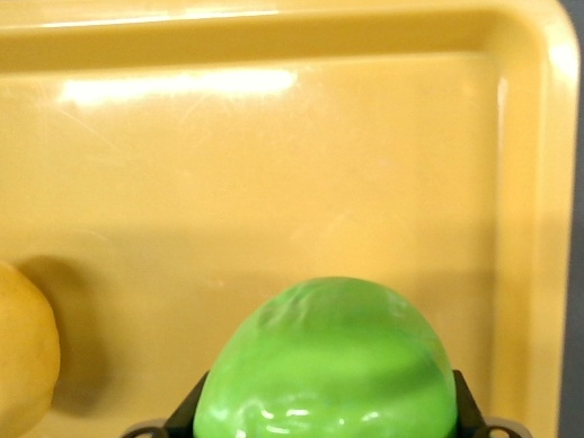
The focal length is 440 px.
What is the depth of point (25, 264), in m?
0.233
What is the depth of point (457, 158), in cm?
20.5
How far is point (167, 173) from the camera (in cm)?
21.7
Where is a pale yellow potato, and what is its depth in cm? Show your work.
Position in the image: (24, 333)
Edges: (24, 277), (24, 431)
Span in the image = 431 - 277 = 154 px
Real span ≈ 7.5 cm
Distance from the camera = focal length · real span / span in the image = 440 · 7.5 / 154 = 21.4 cm
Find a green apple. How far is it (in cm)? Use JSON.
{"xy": [326, 406], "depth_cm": 10.5}
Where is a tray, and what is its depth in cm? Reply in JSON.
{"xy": [206, 147], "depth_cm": 21.3}
